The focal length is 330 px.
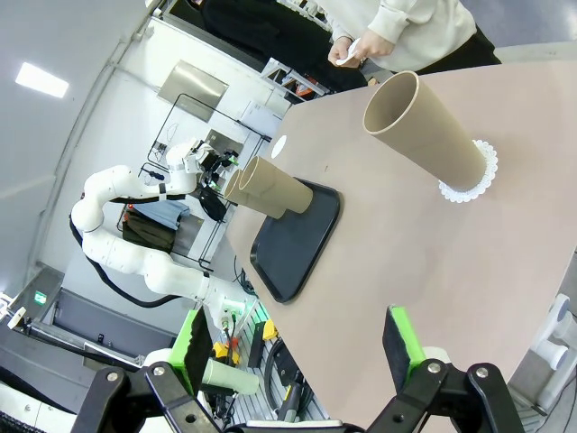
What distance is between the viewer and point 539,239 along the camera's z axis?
271mm

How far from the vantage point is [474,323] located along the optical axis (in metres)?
0.305

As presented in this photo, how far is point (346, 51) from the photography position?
2.679 feet

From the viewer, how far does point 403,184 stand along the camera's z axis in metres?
0.505

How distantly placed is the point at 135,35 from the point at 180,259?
10.782 feet

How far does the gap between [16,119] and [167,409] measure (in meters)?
3.308

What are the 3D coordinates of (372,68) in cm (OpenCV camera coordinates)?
(77.7, -148.2, 275.1)

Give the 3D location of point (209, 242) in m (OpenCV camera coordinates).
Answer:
(-1.171, 0.231, 4.676)

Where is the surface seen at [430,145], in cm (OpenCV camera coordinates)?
(15.3, -8.8, 32.6)

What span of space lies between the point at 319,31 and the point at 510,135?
7.574 feet

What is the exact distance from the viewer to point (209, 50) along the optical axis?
408.1 cm

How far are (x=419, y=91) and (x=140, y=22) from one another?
4.722 meters

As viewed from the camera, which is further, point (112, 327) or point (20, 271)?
point (112, 327)

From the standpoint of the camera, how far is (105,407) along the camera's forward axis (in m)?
0.076

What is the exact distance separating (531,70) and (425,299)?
1.183 ft

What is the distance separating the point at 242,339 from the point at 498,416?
111.2 centimetres

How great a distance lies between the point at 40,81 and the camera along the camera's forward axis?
6.925 ft

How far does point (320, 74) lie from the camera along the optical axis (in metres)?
2.424

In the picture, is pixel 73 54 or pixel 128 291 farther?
pixel 128 291

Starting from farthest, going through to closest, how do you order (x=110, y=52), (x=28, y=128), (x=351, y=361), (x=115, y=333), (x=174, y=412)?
(x=115, y=333) > (x=110, y=52) > (x=28, y=128) > (x=351, y=361) > (x=174, y=412)

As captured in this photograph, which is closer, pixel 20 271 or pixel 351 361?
pixel 351 361

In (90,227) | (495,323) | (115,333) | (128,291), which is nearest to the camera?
(495,323)

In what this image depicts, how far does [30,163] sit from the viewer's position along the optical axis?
268.8cm
